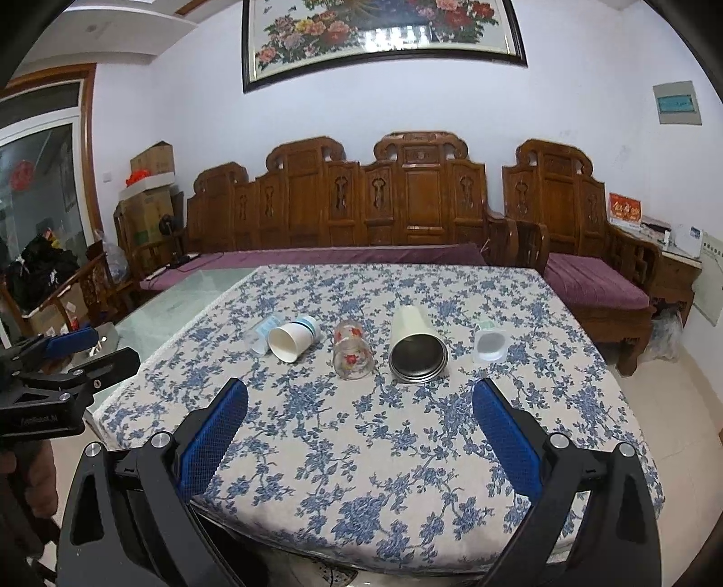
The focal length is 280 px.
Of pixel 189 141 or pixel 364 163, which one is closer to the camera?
pixel 364 163

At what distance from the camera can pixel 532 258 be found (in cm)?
94.6

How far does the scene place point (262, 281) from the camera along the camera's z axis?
0.857 metres

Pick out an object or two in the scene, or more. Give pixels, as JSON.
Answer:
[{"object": "clear cup", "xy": [261, 333]}]

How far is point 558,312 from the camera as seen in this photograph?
556 millimetres

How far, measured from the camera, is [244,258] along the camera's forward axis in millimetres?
1556

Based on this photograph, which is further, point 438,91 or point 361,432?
point 438,91

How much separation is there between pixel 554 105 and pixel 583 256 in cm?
91.0

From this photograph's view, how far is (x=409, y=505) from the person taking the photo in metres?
0.244

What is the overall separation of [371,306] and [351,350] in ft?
0.769

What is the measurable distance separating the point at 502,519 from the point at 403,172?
1.536 m

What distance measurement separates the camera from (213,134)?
1570mm

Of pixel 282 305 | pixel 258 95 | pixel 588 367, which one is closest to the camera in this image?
pixel 588 367

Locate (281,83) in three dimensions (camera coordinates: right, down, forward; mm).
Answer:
(-510, -1428, 1325)

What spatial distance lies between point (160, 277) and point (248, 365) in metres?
1.445

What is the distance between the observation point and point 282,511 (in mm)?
242

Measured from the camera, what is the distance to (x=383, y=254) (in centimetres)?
134.4

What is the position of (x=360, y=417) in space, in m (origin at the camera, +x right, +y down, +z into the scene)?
(0.000, 0.160, 0.370)
